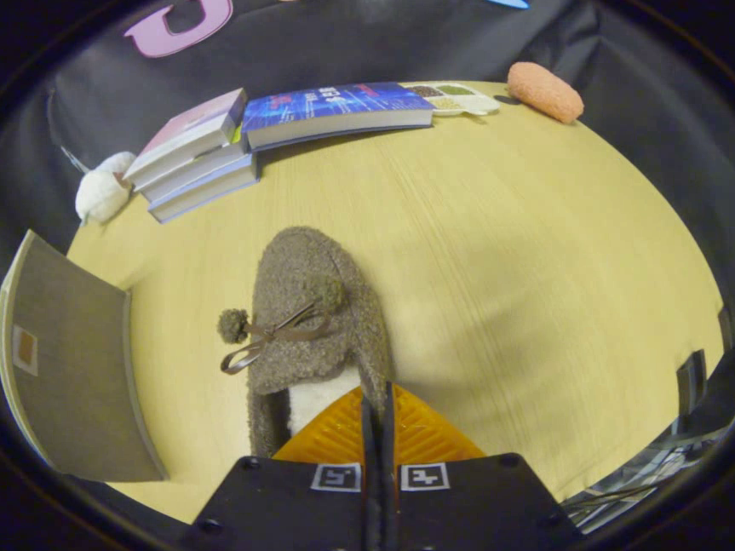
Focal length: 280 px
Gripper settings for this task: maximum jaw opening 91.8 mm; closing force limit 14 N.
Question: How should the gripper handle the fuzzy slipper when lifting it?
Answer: Grip the fabric edge gently, avoiding the bow.

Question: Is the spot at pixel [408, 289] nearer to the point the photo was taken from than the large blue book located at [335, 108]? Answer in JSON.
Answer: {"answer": true}

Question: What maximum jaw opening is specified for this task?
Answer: 91.8 mm

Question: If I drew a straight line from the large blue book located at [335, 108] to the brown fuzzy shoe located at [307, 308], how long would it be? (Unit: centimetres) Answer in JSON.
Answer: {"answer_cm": 32.4}

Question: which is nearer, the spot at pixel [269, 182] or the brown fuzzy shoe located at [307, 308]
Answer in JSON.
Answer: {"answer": "brown fuzzy shoe located at [307, 308]"}

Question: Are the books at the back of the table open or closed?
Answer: They are closed.

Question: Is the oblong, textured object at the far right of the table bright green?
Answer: No, it is orange.

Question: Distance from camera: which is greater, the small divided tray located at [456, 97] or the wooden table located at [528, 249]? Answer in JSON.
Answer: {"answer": "small divided tray"}

